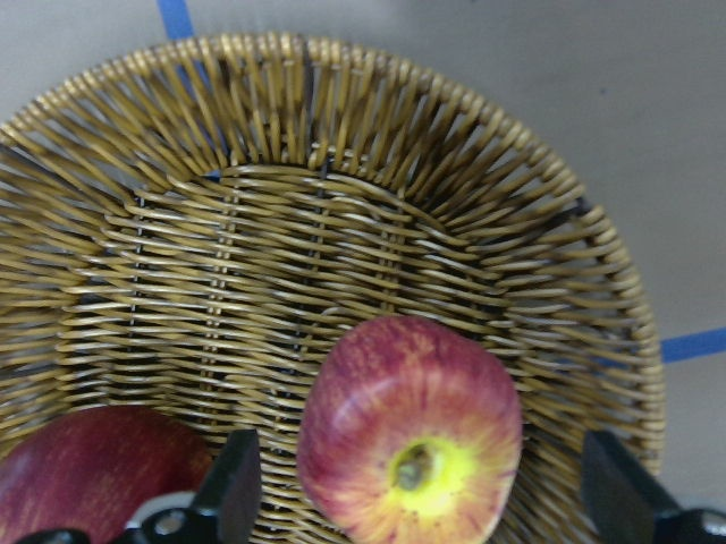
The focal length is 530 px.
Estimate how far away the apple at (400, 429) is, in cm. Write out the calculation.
True size ≈ 6.9 cm
Opposite edges: (301, 429), (522, 429)
Size in the image = 522 − 301 = 221 px
Distance = focal length × true size ÷ size in the image = 530 × 6.9 ÷ 221 = 16.5 cm
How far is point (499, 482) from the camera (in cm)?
16.0
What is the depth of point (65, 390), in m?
0.216
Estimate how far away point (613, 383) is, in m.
0.188
